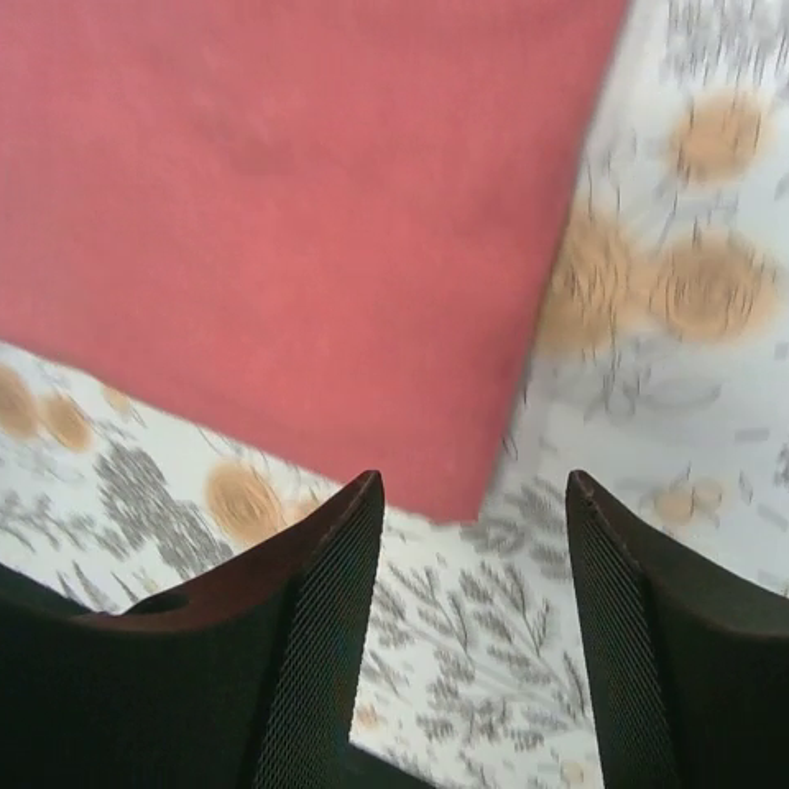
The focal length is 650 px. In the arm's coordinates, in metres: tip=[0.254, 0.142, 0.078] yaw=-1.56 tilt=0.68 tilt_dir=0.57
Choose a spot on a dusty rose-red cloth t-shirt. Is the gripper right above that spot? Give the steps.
Dusty rose-red cloth t-shirt: at (278, 214)
Spot straight below the gripper: (555, 405)
Offset right in the picture ≈ -0.087 m
Offset up in the picture ≈ 0.058 m
Picture right, in the arm's axes = (cos(yaw), sin(yaw)) = (cos(-1.56), sin(-1.56)) = (0.011, -1.000)
Picture up, in the arm's axes = (-sin(yaw), cos(yaw)) = (1.000, 0.011)
Move = offset right × picture right + offset up × picture up = -0.087 × (0.011, -1.000) + 0.058 × (1.000, 0.011) = (0.057, 0.088) m
Goal = tip + move = (0.254, 0.142) + (0.057, 0.088) = (0.311, 0.230) m
Distance to move = √(0.057² + 0.088²) = 0.105 m
Lined up (within 0.02 m)? 0.105 ≥ 0.02, so no
